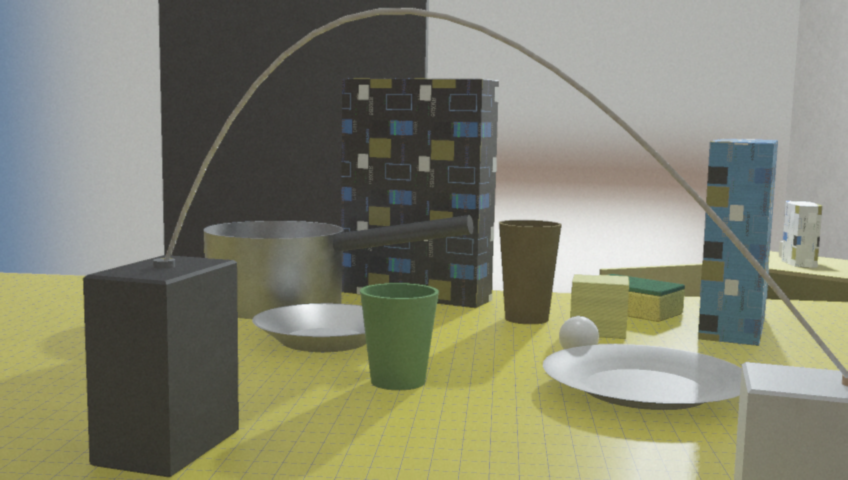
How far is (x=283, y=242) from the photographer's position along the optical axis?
101.4 cm

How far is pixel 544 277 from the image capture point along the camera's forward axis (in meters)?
1.017

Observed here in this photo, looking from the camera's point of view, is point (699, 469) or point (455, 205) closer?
point (699, 469)

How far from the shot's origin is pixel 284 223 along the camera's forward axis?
1.176m

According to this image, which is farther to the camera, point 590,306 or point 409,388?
point 590,306

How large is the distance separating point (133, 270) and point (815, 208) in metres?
2.214

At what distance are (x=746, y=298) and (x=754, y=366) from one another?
44.3cm

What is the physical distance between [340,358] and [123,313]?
32.6cm

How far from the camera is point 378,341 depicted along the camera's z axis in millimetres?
765

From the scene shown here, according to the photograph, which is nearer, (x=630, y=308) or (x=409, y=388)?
(x=409, y=388)

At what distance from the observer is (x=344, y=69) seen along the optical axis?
2.767m

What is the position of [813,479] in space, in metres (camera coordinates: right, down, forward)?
(0.210, 0.129, 0.479)

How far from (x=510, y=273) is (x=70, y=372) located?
48.0 centimetres

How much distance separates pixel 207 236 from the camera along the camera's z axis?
41.35 inches

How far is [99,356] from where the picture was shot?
0.581m

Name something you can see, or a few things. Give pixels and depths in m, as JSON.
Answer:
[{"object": "pot", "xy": [304, 259], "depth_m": 1.028}, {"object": "cup", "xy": [398, 333], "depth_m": 0.758}]

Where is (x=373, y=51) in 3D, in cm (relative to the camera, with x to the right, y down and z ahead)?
(-15.6, -58.4, 275.1)

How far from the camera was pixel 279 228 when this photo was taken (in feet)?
3.858
